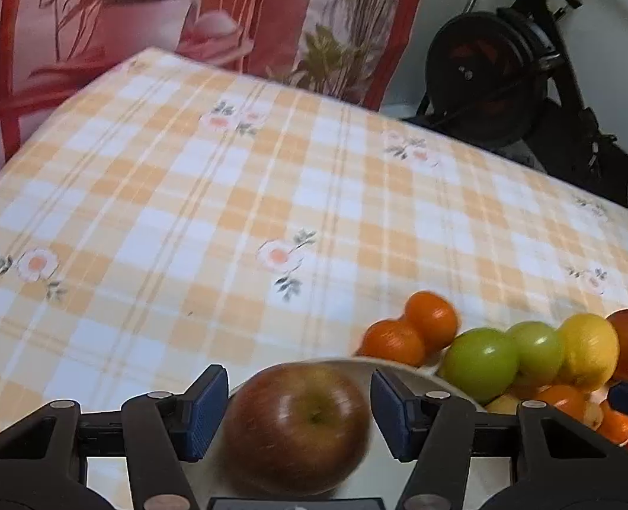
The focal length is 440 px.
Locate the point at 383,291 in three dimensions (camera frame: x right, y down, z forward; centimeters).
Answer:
(4.9, 2.5, 31.1)

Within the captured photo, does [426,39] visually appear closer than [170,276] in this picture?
No

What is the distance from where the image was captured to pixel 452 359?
0.247 m

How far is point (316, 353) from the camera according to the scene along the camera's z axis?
0.861 ft

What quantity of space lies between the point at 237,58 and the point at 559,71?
0.996 m

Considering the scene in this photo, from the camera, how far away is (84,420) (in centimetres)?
8.6

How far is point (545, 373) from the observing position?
0.254m

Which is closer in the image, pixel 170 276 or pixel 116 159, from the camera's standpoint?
pixel 170 276

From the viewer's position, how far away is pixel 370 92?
105.1cm

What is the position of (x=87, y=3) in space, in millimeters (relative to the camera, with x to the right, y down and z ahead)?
(-269, -309, 421)

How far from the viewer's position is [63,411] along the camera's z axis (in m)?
0.084

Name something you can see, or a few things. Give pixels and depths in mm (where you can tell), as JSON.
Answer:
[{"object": "yellow fruit", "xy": [588, 349], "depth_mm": 257}, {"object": "pale plate", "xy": [406, 374]}, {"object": "bench", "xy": [247, 201], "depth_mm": 341}, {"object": "dark red apple", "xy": [298, 438], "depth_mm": 165}, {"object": "exercise bike", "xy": [544, 64], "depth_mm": 1106}]

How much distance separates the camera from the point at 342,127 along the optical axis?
18.20 inches

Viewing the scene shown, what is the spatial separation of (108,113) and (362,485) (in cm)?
38.7

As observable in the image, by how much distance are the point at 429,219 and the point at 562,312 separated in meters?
0.148

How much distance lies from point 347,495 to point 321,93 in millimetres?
855

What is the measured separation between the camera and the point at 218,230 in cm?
31.2
